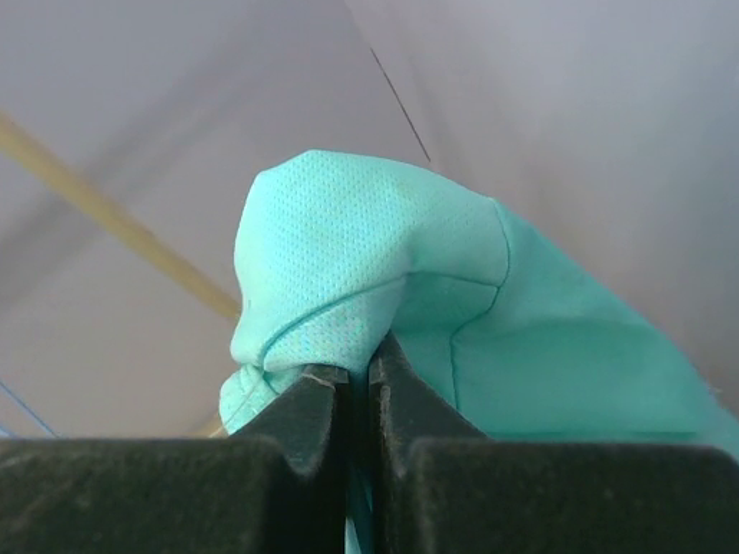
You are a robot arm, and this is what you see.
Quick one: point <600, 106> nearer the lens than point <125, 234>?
Yes.
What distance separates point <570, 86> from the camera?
33.0 cm.
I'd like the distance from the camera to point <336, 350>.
11.4 cm.
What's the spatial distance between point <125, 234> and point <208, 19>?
25.0 cm.
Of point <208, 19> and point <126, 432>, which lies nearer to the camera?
Point <208, 19>.
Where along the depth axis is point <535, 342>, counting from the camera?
15.8 cm.
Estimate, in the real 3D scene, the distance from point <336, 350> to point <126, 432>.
77.2 cm.
